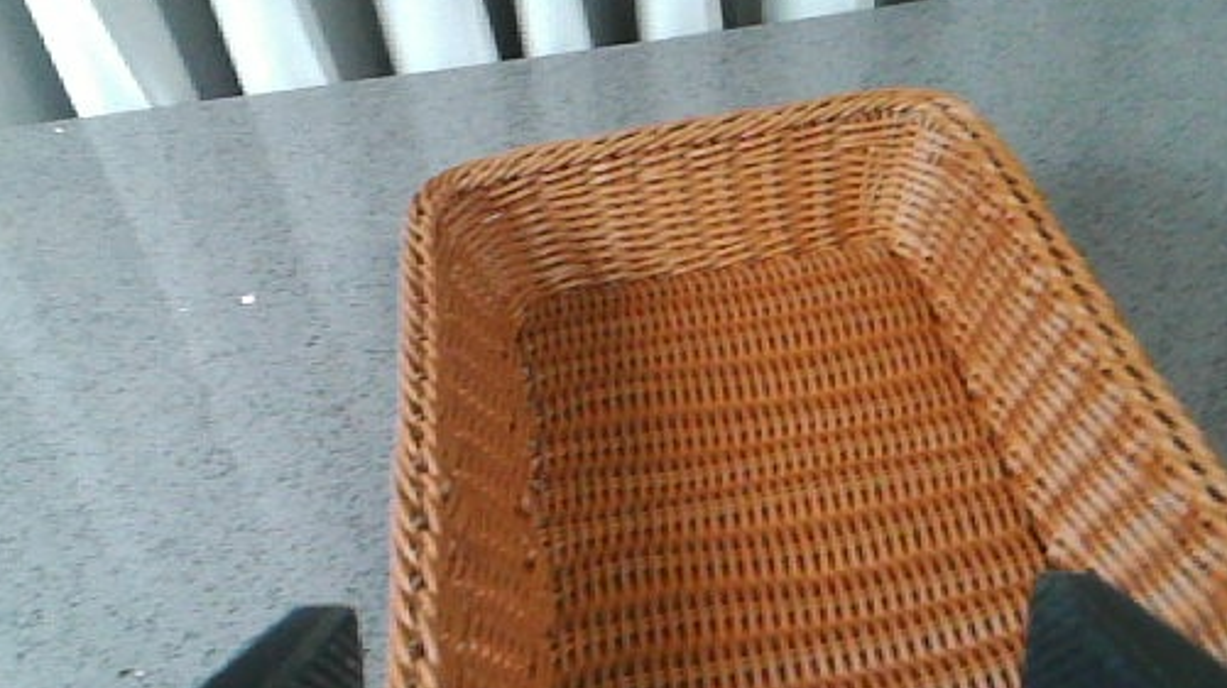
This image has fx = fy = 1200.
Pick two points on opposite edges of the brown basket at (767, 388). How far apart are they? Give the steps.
Actual size ≈ 24.2 cm
Edge pixels: (392, 601), (1192, 427)
Size in pixels = √((1192 - 392)² + (601 - 427)²) = 819 px
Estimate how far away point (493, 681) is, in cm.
34.9
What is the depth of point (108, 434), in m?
0.494
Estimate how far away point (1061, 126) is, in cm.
62.2
